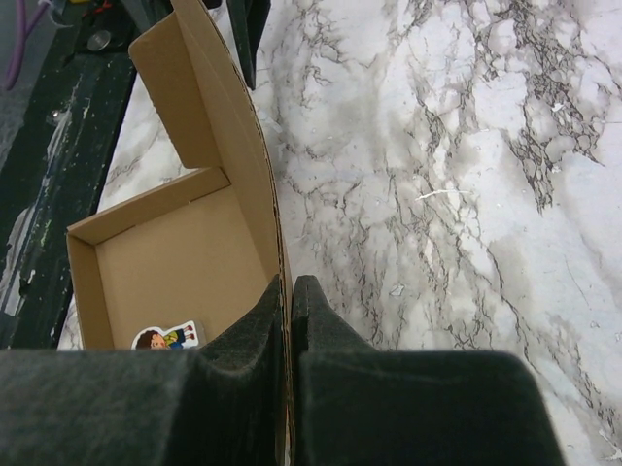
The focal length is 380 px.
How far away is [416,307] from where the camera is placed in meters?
0.266

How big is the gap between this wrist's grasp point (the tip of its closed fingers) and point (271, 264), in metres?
0.136

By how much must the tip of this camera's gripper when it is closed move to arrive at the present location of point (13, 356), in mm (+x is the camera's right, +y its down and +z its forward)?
(-20, -7, -115)

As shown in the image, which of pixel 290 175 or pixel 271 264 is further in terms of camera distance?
pixel 290 175

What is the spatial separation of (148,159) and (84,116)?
4.40 inches

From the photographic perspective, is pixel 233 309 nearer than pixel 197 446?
No

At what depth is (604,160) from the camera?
273 mm

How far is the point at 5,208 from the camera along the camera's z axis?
14.92 inches

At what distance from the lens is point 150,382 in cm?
3.2

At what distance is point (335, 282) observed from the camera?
284 mm

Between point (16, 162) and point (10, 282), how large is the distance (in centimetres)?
13.7

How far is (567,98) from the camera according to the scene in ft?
0.972

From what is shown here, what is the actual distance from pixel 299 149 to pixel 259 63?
0.375 feet

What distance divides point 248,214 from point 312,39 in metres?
0.202

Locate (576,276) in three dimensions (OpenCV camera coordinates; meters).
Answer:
(0.175, 0.027, 0.251)

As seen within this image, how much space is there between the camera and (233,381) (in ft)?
0.141

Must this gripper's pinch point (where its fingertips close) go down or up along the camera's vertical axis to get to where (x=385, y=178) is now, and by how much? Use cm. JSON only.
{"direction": "up", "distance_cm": 6.3}

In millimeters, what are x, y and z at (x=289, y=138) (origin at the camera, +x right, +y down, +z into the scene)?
(-21, -85, 339)

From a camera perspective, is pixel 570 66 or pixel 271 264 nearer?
pixel 271 264

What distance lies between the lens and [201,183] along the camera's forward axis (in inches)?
12.23

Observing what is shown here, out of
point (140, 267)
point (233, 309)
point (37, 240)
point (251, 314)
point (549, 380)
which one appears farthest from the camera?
point (37, 240)

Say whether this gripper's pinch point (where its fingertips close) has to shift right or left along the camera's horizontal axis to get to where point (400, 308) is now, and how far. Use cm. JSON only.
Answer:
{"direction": "right", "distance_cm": 6.8}

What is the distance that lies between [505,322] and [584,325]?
0.046 m

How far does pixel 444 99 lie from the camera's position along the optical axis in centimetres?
31.9

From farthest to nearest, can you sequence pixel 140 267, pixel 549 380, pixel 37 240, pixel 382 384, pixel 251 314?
pixel 37 240
pixel 140 267
pixel 549 380
pixel 251 314
pixel 382 384

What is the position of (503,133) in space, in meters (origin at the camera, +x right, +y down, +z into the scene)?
(0.149, -0.079, 0.297)

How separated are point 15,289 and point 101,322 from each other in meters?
0.123
